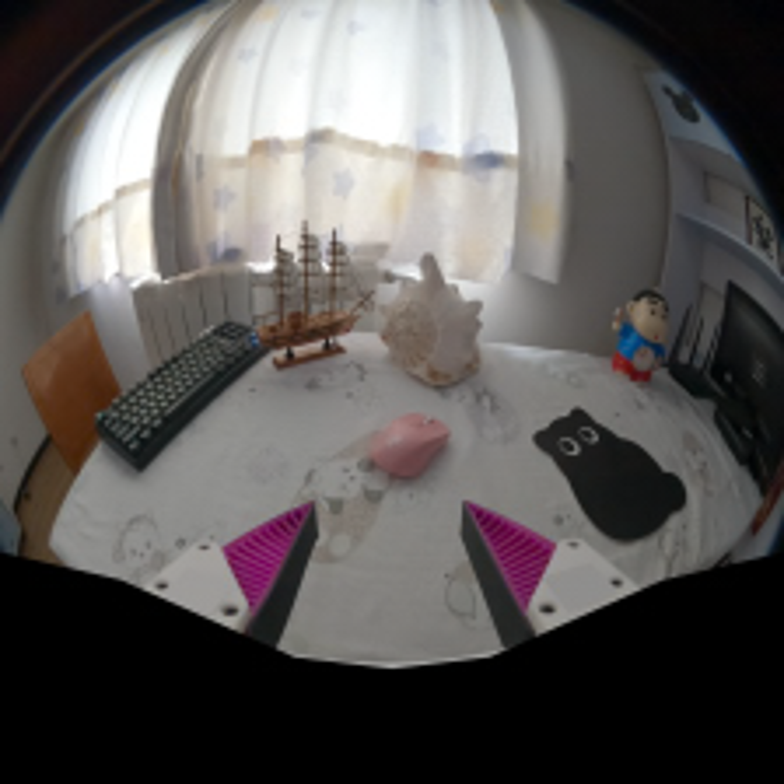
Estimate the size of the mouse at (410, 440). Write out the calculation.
Physical size ≈ 7.7 cm
Endpoints: (384, 467), (431, 420)
Size in the image = √((431 - 384)² + (467 - 420)²) = 66 px
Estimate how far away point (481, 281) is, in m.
0.66
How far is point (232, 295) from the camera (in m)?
0.74
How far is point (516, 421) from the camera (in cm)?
42.5
